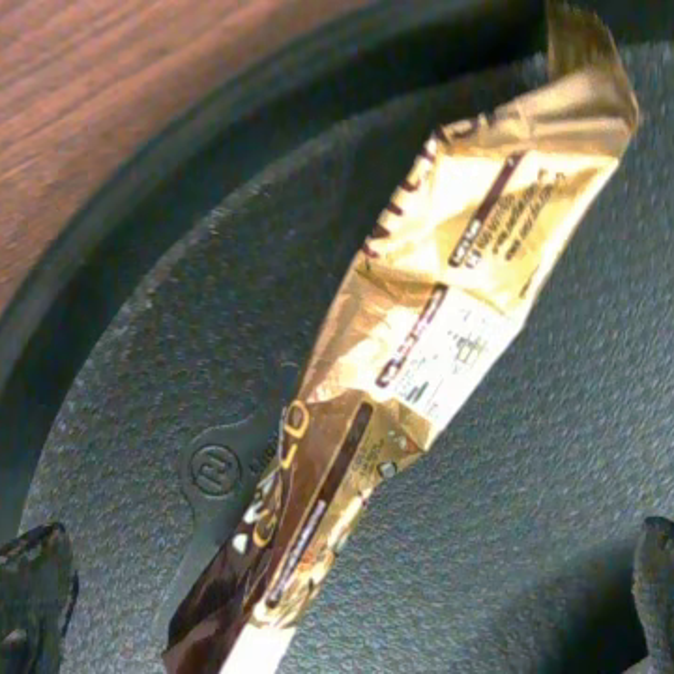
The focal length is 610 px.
With respect to the fingers, the gold-brown wrapper at (452, 268) is located on the right.
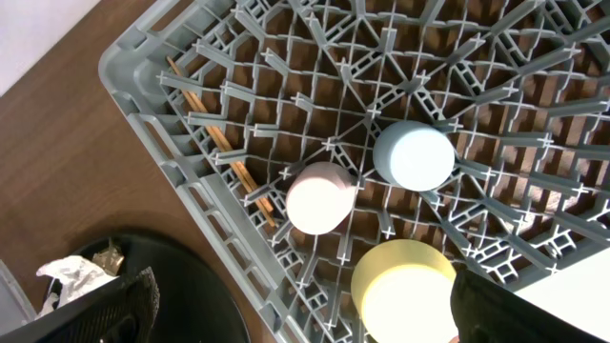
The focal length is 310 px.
With respect to the fingers, the light-blue cup at (414, 152) is located on the right.
